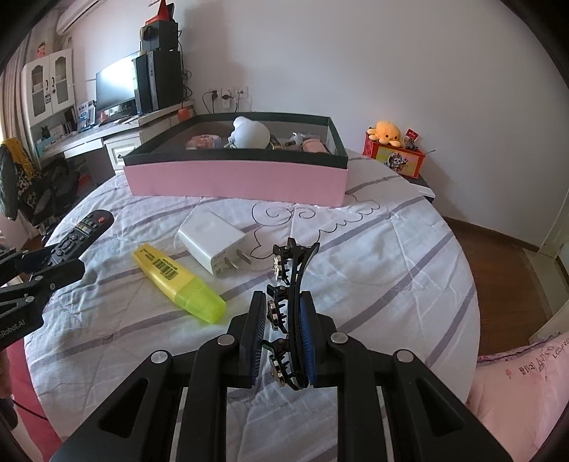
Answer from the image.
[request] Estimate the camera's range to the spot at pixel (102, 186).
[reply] about 27.6cm
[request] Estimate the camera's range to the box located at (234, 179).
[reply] about 22.5cm
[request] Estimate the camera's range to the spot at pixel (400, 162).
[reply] about 100.5cm
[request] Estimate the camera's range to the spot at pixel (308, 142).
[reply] about 25.8cm
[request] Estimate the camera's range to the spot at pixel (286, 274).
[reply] about 12.9cm
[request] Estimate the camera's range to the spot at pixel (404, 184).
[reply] about 28.1cm
